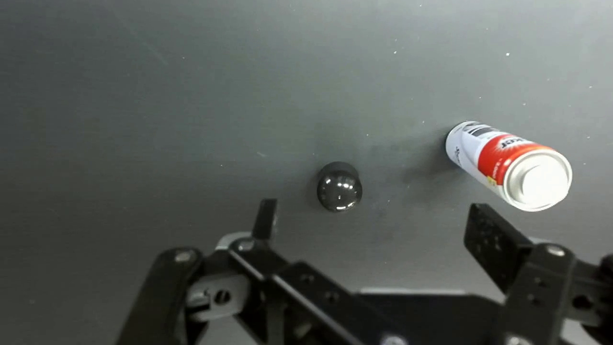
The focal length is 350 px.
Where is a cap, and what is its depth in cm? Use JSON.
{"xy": [339, 189], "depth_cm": 38.9}
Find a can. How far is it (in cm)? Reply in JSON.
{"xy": [503, 163], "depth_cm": 28.6}
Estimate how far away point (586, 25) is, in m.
0.37
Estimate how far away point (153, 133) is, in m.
0.43
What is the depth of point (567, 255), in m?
0.11
